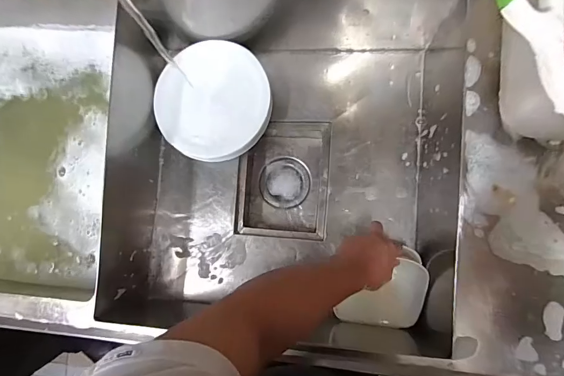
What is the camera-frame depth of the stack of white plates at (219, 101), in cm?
73.2
